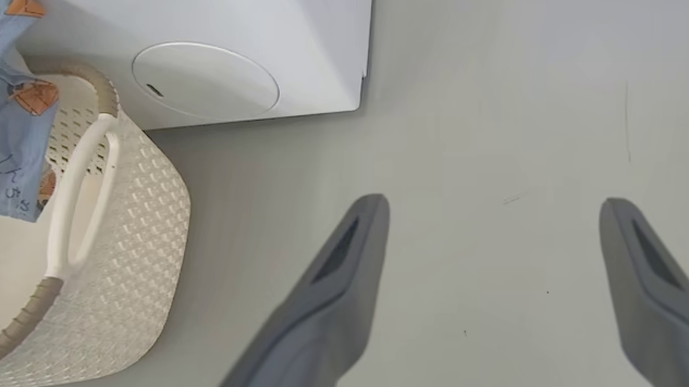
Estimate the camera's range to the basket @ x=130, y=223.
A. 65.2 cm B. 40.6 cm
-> B.
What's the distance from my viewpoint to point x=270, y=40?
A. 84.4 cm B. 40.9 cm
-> B.
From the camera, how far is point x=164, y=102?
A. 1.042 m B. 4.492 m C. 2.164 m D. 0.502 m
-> D.
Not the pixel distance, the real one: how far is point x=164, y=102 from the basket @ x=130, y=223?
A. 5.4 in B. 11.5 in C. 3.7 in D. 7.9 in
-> A.
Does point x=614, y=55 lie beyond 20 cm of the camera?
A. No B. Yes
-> B.
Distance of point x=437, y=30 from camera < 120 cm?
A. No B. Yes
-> B.
